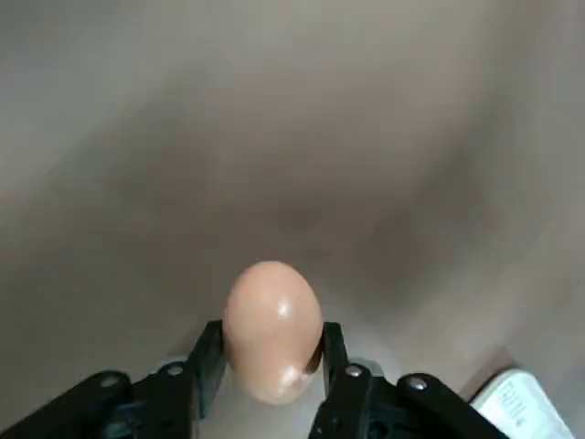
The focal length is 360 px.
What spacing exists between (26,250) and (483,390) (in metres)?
0.387

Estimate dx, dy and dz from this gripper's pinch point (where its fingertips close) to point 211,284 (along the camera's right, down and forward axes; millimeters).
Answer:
(-43, -13, 64)

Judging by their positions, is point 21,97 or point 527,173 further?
point 527,173

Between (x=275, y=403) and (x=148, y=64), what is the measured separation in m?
0.174

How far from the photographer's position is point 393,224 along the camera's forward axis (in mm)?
261

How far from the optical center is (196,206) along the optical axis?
0.206 m

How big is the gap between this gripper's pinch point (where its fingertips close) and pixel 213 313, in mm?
81

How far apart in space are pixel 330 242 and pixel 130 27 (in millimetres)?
169

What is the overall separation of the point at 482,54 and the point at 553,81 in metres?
0.082

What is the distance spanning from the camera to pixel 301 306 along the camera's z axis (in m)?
0.148

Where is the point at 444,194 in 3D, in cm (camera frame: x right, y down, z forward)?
(11.6, -2.3, 27.3)

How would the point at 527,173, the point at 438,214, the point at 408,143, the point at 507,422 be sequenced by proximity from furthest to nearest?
1. the point at 507,422
2. the point at 527,173
3. the point at 438,214
4. the point at 408,143

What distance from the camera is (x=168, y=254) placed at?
0.206 metres

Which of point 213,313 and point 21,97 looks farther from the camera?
point 213,313

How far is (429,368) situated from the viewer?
12.24 inches

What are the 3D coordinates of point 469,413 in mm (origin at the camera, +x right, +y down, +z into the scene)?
(44, 47, 88)

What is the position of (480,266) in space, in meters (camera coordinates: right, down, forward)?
(0.162, 0.037, 0.307)

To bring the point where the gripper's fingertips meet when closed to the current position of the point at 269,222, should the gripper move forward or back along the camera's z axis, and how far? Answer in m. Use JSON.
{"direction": "forward", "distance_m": 0.069}

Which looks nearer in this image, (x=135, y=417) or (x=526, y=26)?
(x=135, y=417)

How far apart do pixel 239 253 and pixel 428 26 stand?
0.639 ft

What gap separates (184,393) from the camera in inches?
3.75

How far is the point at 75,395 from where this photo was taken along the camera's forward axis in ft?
0.313

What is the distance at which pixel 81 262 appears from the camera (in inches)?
7.48

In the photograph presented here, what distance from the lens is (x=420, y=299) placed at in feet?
0.947

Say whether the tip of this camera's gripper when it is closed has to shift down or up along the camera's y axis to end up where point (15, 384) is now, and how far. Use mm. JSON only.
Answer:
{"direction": "down", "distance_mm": 36}

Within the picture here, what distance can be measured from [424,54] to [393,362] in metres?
0.237

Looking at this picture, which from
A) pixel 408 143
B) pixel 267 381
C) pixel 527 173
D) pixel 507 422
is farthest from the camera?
pixel 507 422
